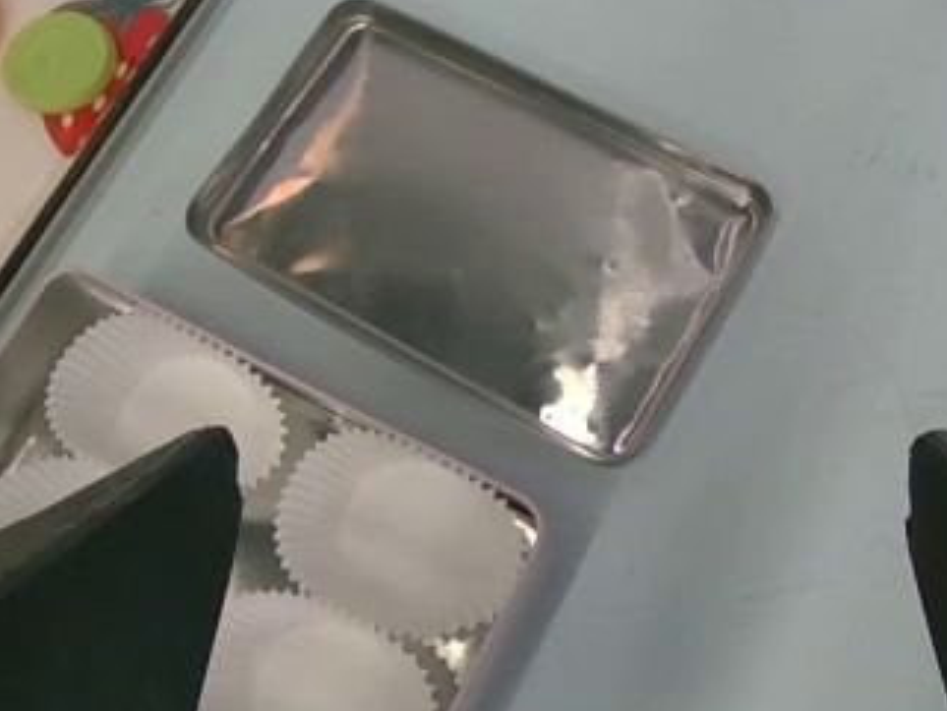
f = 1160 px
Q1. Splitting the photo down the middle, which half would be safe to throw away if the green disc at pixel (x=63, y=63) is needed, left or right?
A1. Right.

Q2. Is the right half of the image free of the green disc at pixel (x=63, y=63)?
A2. Yes.

